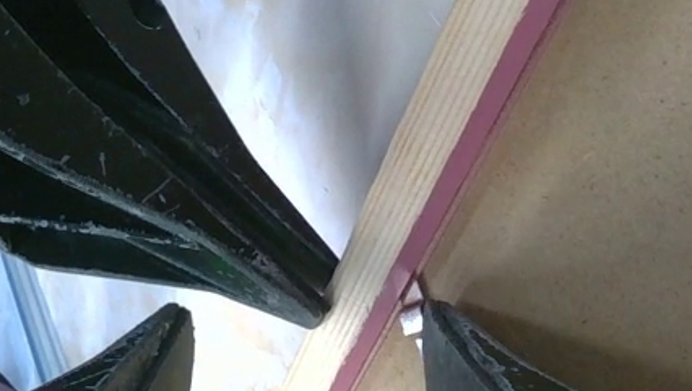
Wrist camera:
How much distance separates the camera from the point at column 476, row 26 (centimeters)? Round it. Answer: About 12 cm.
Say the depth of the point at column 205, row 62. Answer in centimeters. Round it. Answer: About 25 cm.
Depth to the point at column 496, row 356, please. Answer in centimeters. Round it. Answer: About 11 cm.
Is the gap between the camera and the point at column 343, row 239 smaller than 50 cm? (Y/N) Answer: Y.
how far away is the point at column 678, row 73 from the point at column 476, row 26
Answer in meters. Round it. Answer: About 0.03 m.
